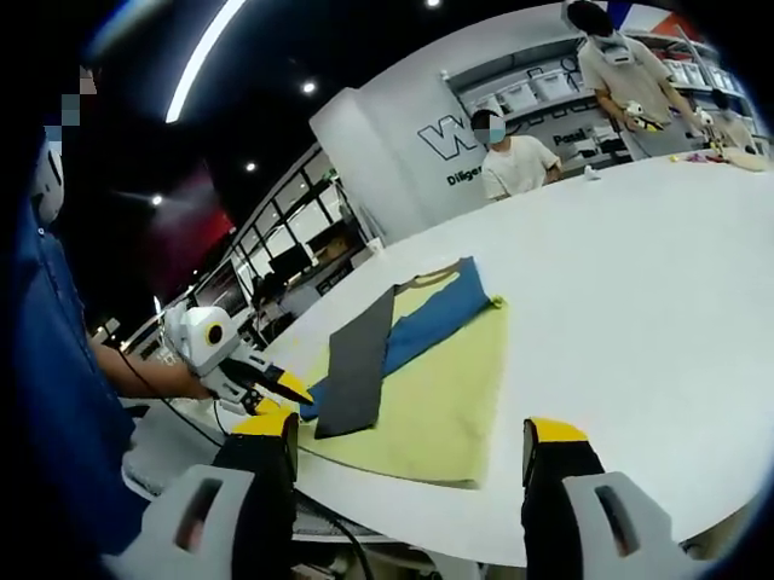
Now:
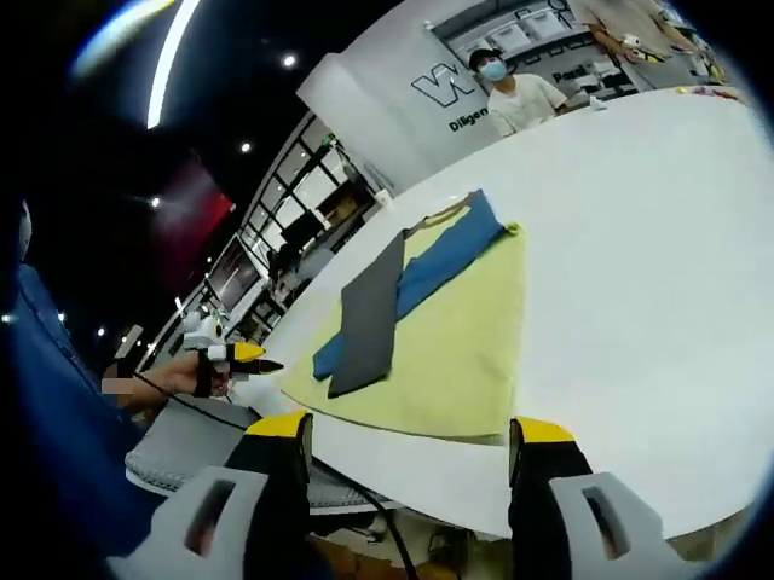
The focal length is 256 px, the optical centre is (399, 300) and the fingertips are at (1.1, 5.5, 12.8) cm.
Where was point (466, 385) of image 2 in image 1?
[447, 439]
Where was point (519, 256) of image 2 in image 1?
[502, 329]
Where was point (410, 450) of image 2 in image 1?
[395, 490]
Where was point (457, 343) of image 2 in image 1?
[440, 403]
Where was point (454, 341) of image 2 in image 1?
[437, 401]
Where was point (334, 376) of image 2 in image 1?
[320, 418]
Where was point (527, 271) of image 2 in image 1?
[507, 343]
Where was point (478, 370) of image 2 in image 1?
[458, 429]
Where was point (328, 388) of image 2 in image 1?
[314, 429]
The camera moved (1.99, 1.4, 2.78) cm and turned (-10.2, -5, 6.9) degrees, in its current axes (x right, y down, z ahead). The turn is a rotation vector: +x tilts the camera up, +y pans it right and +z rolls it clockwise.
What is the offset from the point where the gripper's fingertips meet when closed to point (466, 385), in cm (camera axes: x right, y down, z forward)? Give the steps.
In image 1: (447, 439)
Lens distortion: too large to triangulate
Estimated depth: about 16.9 cm
Right of the camera: about 4.7 cm
Down from the camera: about 5.9 cm
Offset = (right, down, depth) - fingertips = (4.7, 5.9, 16.9) - (1.1, 5.5, 12.8) = (3.6, 0.4, 4.1) cm
Would closing now pinch that exact spot? no
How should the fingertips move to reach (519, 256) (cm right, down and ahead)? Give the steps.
In image 1: (502, 329)
Lens distortion: too large to triangulate
Estimated depth: about 23.3 cm
Right of the camera: about 11.9 cm
Down from the camera: about -4.4 cm
Offset = (right, down, depth) - fingertips = (11.9, -4.4, 23.3) - (1.1, 5.5, 12.8) = (10.8, -9.9, 10.5) cm
Would closing now pinch that exact spot? no
